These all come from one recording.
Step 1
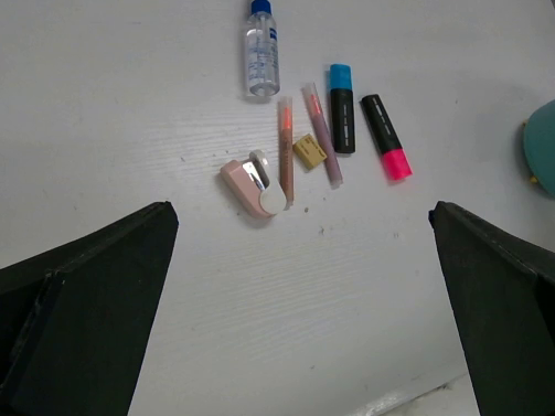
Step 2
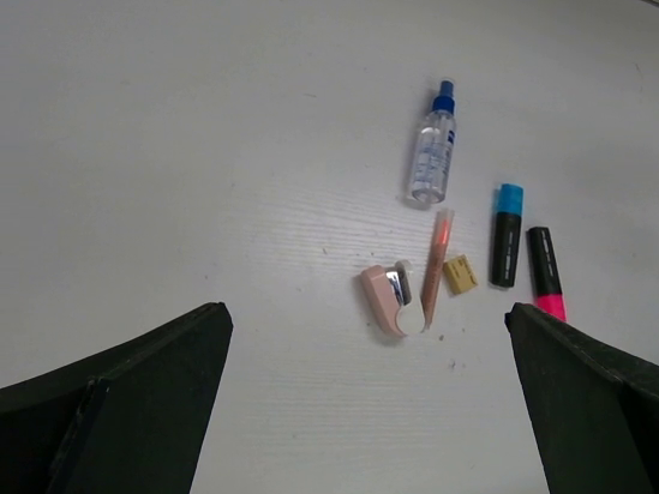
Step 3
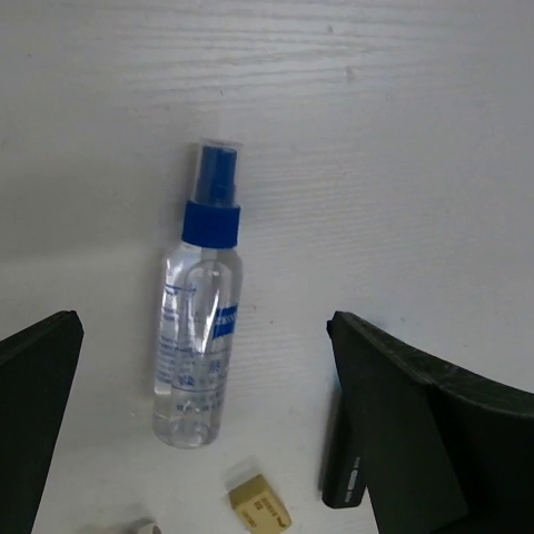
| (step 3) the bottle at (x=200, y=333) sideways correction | Left 3 mm. |
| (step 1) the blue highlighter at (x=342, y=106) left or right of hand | Right. |
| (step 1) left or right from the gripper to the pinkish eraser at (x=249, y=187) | Left. |
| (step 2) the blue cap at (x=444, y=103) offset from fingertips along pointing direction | 326 mm. |
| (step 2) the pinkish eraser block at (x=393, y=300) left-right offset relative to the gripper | Right 11 mm. |
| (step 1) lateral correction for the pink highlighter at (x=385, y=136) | Right. |
